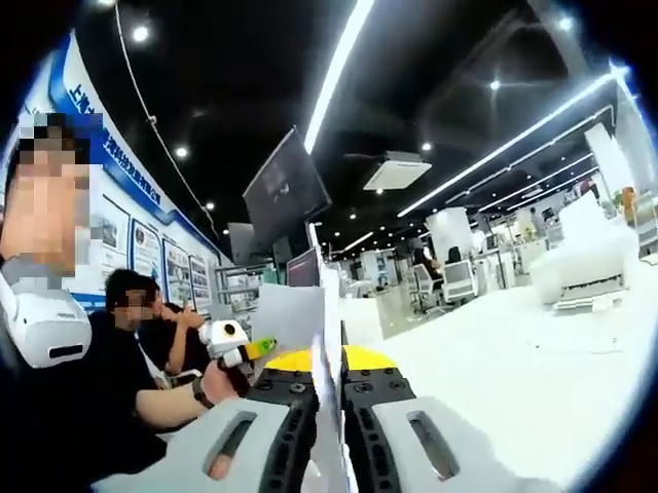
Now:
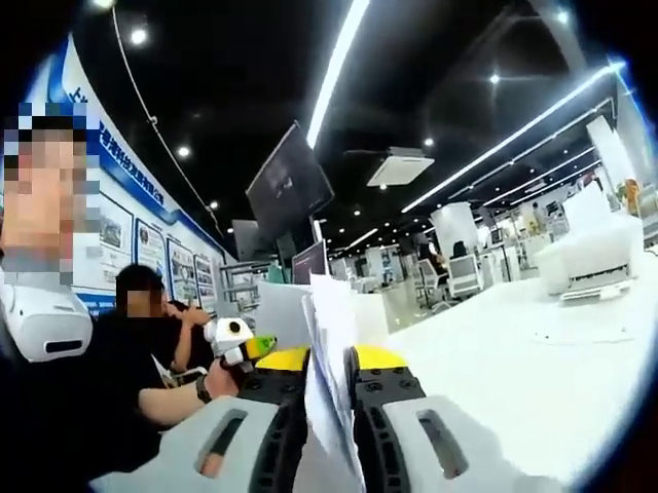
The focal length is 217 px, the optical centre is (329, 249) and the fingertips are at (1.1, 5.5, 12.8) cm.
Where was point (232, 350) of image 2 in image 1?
[231, 352]
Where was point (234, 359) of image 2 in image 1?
[233, 361]
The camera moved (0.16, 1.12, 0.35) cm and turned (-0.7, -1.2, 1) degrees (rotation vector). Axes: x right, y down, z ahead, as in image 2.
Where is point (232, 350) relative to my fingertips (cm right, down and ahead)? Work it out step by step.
In image 1: (231, 352)
Lens distortion: too large to triangulate
Estimated depth ≈ 26.9 cm
Right of the camera ≈ -14.1 cm
Down from the camera ≈ 14.8 cm
Offset = (right, down, depth) - fingertips = (-14.1, 14.8, 26.9) - (1.1, 5.5, 12.8) = (-15.2, 9.3, 14.1) cm
Is that point where the fingertips would close? no
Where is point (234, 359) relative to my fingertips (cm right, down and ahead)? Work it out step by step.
In image 1: (233, 361)
Lens distortion: too large to triangulate
Estimated depth ≈ 26.3 cm
Right of the camera ≈ -13.7 cm
Down from the camera ≈ 16.0 cm
Offset = (right, down, depth) - fingertips = (-13.7, 16.0, 26.3) - (1.1, 5.5, 12.8) = (-14.8, 10.5, 13.5) cm
Is that point where the fingertips would close? no
